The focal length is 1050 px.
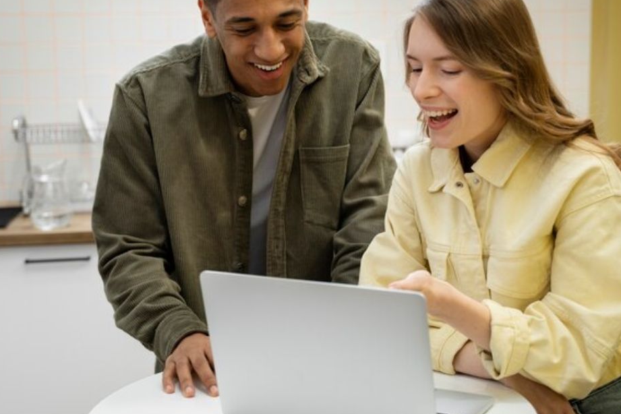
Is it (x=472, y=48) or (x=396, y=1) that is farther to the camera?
(x=396, y=1)

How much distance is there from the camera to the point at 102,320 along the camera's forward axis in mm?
3271

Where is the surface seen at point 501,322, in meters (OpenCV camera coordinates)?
(0.24, 0.15, 1.34)

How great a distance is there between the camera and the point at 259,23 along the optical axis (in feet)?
5.57

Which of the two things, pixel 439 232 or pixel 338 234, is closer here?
pixel 439 232

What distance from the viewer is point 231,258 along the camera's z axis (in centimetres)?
194

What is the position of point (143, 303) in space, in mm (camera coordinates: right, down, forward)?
(-277, 160, 1736)

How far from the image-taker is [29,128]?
3.60 metres

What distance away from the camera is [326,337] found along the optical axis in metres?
1.22

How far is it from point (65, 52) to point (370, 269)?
2303 millimetres

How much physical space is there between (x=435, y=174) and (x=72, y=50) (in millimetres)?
2349

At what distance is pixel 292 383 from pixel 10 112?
8.51ft

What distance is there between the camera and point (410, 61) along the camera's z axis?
1493 millimetres

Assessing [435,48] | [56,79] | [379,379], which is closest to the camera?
[379,379]

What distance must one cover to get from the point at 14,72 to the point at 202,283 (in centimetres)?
252

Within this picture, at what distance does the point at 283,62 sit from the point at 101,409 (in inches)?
26.2

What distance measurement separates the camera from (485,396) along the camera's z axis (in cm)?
140

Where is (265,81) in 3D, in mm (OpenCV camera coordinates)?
(-77, -215, 1789)

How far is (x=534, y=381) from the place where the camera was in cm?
144

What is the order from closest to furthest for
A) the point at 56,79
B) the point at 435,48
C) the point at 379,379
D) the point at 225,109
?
the point at 379,379
the point at 435,48
the point at 225,109
the point at 56,79

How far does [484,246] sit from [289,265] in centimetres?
57

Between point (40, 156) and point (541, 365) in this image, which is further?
point (40, 156)

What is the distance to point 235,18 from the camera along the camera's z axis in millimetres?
1700
